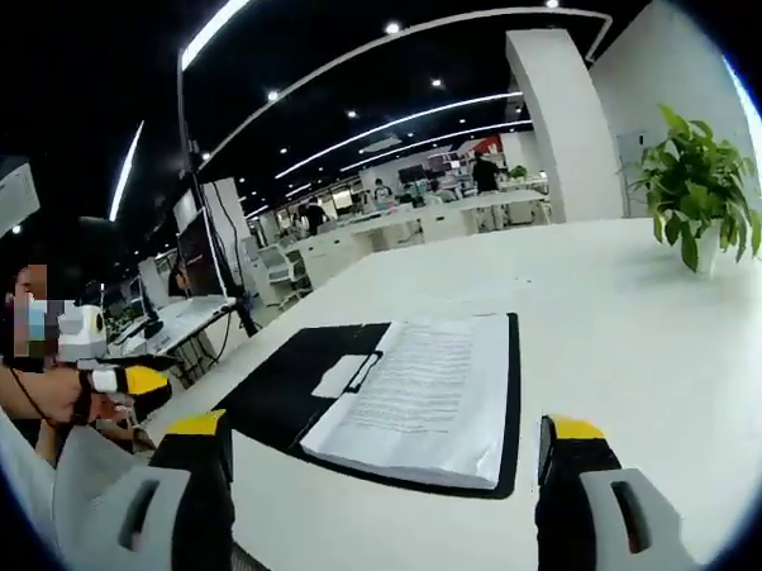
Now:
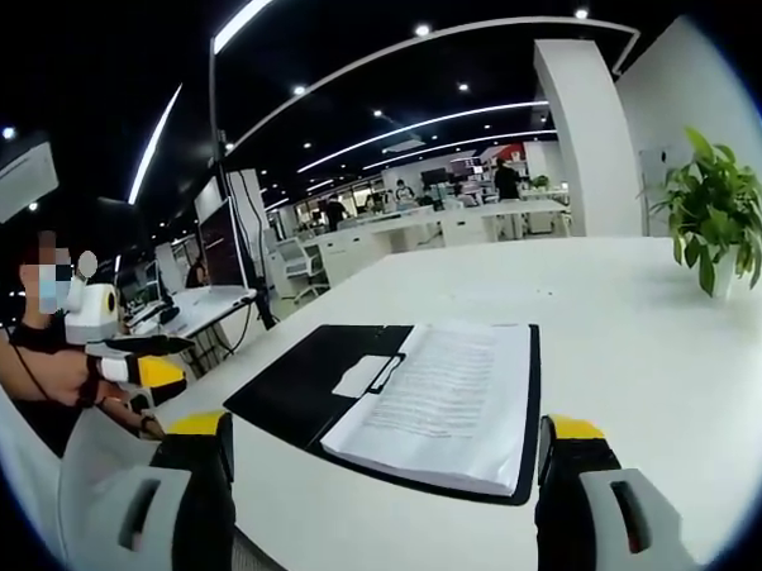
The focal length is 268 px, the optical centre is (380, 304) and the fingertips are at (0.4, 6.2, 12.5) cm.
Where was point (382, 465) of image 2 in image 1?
[361, 463]
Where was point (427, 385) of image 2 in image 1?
[404, 381]
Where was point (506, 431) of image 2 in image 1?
[485, 423]
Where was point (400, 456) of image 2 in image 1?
[378, 453]
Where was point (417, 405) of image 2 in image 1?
[394, 402]
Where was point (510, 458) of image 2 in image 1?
[489, 451]
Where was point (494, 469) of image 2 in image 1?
[473, 462]
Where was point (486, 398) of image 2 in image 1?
[464, 391]
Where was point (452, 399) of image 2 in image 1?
[430, 394]
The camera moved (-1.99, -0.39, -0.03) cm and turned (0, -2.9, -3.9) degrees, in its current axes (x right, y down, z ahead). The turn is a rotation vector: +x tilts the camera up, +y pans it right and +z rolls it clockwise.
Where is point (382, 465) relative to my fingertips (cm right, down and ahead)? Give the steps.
Same point in image 1: (361, 463)
Lens distortion: too large to triangulate
Depth ≈ 23.3 cm
Right of the camera ≈ 0.2 cm
Down from the camera ≈ 16.1 cm
From the fingertips = (right, down, depth) − fingertips = (0.2, 16.1, 23.3) − (0.4, 6.2, 12.5) = (-0.2, 9.9, 10.8) cm
Between the fingers? no
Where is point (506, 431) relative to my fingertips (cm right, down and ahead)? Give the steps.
Same point in image 1: (485, 423)
Lens distortion: too large to triangulate
Depth ≈ 22.6 cm
Right of the camera ≈ 12.7 cm
Down from the camera ≈ 12.8 cm
From the fingertips = (right, down, depth) − fingertips = (12.7, 12.8, 22.6) − (0.4, 6.2, 12.5) = (12.3, 6.6, 10.1) cm
Between the fingers? no
